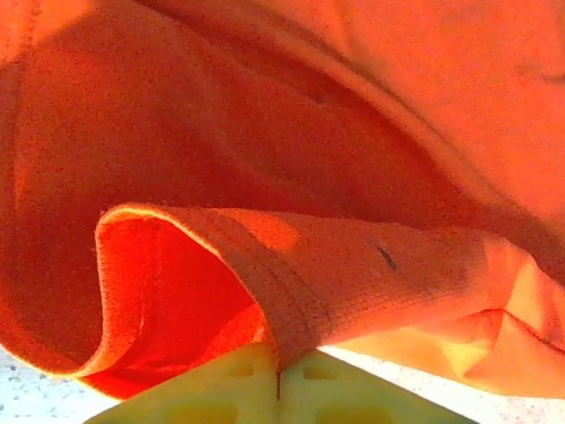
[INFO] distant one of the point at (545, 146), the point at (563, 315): point at (545, 146)
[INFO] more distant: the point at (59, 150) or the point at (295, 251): point at (59, 150)
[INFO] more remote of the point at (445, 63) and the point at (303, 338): point at (445, 63)
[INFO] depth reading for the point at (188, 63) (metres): 0.218
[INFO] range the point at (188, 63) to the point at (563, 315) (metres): 0.248
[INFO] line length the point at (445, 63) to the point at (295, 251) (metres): 0.252
